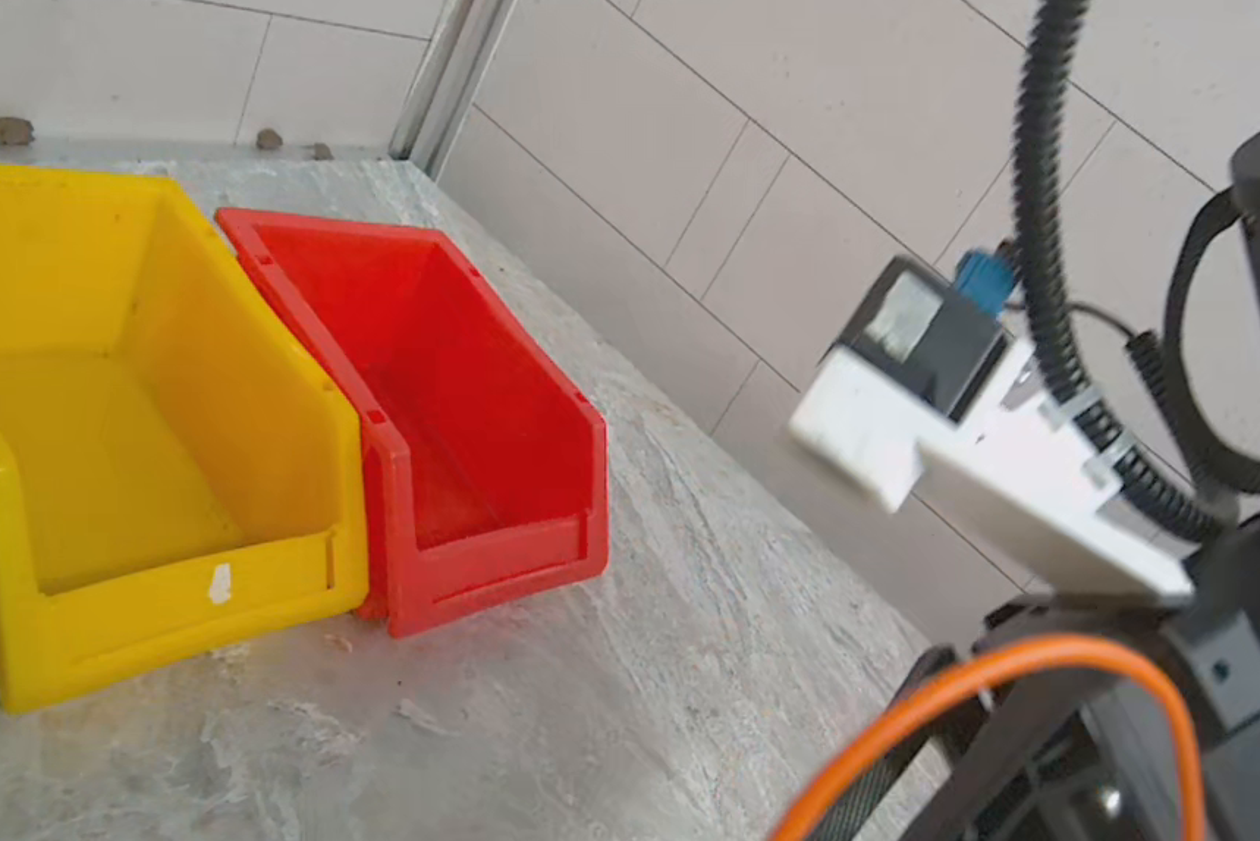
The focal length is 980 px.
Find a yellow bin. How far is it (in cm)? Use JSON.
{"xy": [145, 429], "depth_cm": 39.9}
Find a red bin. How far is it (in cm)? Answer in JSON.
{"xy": [489, 446], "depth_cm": 46.9}
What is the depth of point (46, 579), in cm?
32.9
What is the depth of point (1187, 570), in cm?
21.2
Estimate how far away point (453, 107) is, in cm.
73.5
